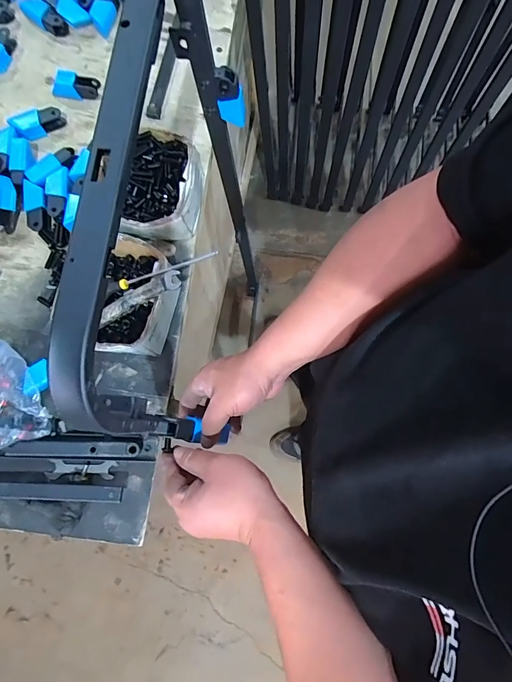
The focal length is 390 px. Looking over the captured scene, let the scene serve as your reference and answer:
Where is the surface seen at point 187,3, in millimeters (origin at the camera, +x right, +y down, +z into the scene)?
(-80, -392, 450)

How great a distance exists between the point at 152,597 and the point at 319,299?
125.3cm

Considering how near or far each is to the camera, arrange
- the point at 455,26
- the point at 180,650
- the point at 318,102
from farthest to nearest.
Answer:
the point at 318,102 → the point at 180,650 → the point at 455,26

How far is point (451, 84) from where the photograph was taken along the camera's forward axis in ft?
3.294

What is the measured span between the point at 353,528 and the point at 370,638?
3.33 inches

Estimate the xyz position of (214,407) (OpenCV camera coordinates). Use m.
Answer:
(-0.045, 0.073, 0.426)

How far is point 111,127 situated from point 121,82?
46mm

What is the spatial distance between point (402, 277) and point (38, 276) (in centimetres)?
55.9

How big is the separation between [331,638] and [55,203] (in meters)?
0.681

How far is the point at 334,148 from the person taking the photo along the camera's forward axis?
1.617 metres

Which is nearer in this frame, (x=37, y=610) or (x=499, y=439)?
(x=499, y=439)

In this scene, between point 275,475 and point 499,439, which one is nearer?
point 499,439

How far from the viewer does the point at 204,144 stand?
2.233 feet

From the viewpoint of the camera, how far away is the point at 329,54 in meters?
1.288

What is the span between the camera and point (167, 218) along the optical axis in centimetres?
56.1

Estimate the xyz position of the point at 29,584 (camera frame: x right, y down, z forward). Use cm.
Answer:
(-71.7, 77.3, 122.9)

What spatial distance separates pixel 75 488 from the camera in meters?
0.529

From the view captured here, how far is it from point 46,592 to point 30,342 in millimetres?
1045

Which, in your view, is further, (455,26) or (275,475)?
(275,475)

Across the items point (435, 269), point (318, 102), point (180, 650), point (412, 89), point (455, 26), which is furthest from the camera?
point (318, 102)

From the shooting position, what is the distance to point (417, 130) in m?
1.200

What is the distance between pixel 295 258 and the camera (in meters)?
1.460

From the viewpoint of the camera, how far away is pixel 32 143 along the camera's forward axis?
68.5cm
